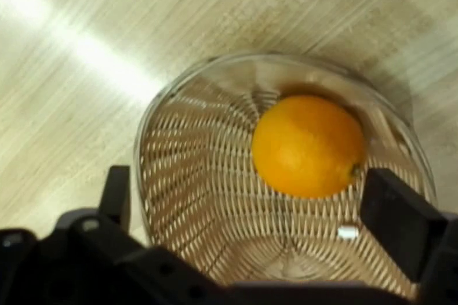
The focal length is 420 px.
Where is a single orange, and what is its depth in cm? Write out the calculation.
Location: (307, 146)
Endpoints: (251, 141), (366, 151)
Apparent size = sqrt((366 - 251)^2 + (151 - 141)^2) = 115 px
True size: about 5.6 cm
Depth = focal length * true size / apparent size = 420 * 5.6 / 115 = 20.5 cm
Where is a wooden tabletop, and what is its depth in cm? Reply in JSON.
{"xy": [58, 101], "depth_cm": 31.9}
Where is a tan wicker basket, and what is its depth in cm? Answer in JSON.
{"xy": [192, 159], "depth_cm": 27.3}
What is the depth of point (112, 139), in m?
0.319
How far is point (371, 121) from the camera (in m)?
0.215
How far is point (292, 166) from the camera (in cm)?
20.9
